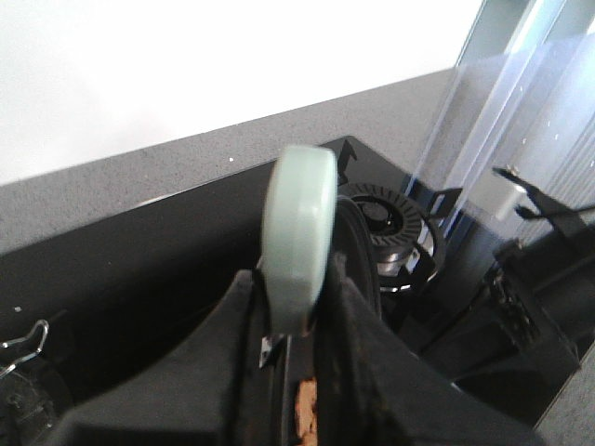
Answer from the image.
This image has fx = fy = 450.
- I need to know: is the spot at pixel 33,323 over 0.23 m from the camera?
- Yep
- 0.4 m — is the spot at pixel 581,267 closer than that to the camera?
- Yep
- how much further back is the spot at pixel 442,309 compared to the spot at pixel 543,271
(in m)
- 0.190 m
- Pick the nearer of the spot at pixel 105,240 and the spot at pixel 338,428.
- The spot at pixel 338,428
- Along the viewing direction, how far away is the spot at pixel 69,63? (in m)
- 0.466 m
